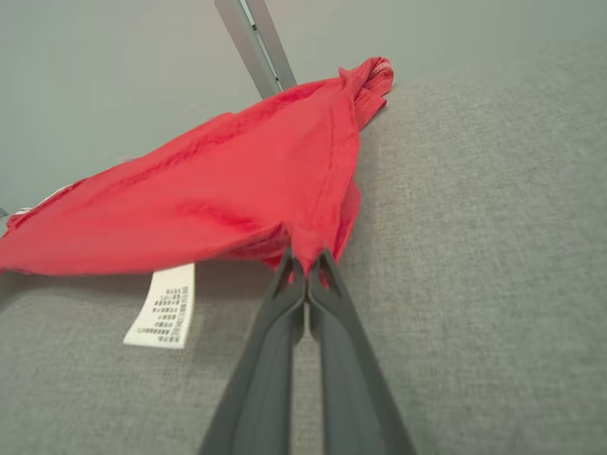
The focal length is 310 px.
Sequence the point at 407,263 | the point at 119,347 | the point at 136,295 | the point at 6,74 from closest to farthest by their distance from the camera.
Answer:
the point at 407,263
the point at 119,347
the point at 136,295
the point at 6,74

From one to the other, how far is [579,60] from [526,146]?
10.2 centimetres

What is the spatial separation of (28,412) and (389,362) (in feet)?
0.617

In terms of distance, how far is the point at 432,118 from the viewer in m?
0.204

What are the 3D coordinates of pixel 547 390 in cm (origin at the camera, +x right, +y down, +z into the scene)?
(7.1, 4.7, 9.0)

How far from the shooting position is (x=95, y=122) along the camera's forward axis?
2.175 ft

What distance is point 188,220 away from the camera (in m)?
0.162

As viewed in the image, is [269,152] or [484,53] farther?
[484,53]

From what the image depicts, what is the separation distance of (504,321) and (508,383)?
2.0 cm

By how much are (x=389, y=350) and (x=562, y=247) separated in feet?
0.245

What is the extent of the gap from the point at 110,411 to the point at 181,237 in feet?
0.279

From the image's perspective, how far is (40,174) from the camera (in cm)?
80.2

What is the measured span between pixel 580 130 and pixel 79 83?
773 mm

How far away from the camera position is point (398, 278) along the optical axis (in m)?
0.131

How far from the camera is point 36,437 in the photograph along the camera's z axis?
142 mm

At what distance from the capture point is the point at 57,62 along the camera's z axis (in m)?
0.570

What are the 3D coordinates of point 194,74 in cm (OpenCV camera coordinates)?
(-20.1, -28.1, 56.5)

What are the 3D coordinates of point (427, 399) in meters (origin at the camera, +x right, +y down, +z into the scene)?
(0.039, 0.055, 0.100)

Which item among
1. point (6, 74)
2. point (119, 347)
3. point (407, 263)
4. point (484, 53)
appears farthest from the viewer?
point (6, 74)

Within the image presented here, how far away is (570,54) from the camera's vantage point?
20.4 centimetres

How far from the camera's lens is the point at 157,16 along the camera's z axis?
49.7cm

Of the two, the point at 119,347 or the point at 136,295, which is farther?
the point at 136,295
